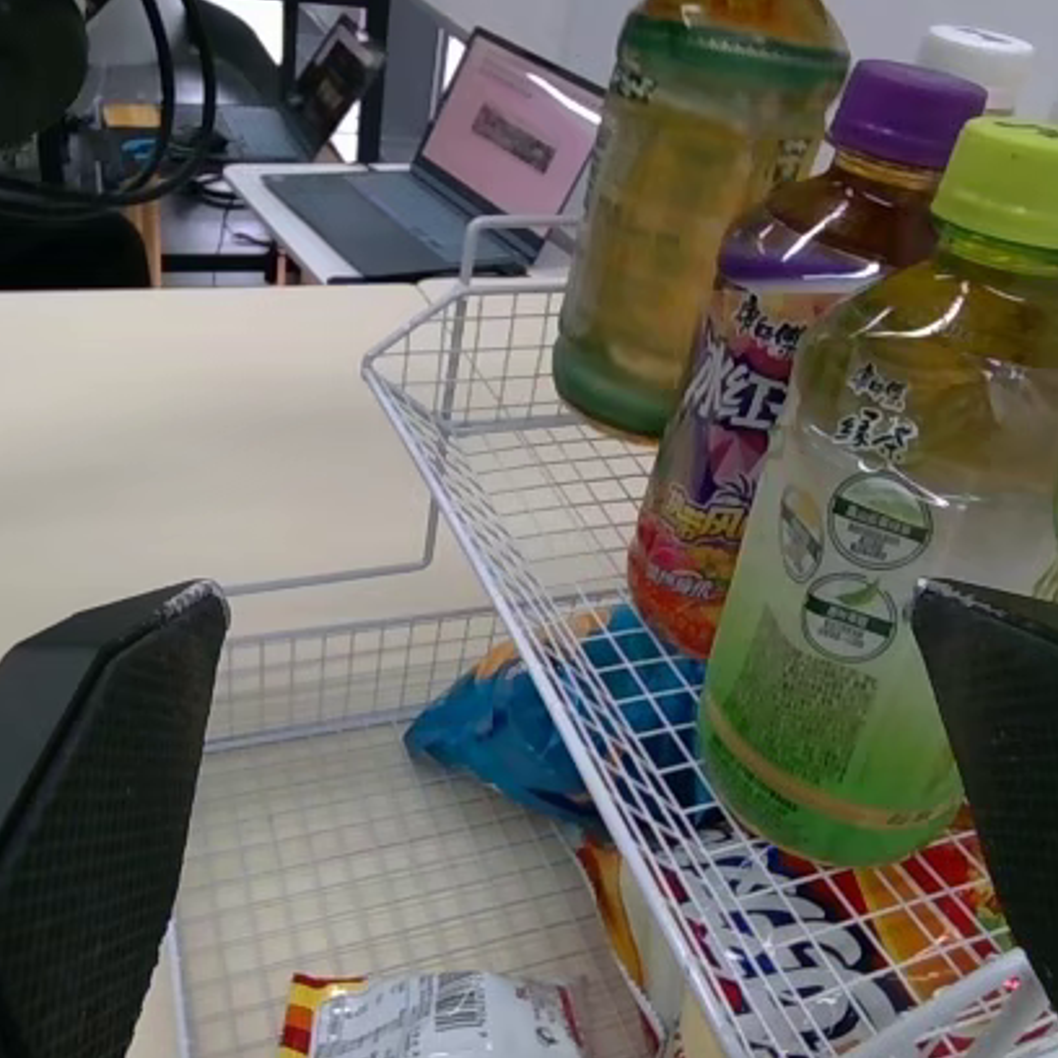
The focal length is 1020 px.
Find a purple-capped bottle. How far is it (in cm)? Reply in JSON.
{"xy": [846, 226], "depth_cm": 24.5}
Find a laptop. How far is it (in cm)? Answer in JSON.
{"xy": [379, 208], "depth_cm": 136.0}
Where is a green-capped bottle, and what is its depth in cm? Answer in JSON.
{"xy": [963, 411], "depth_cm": 18.7}
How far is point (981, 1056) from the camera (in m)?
0.167
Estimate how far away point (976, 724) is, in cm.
9.3
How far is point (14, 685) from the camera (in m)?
0.072
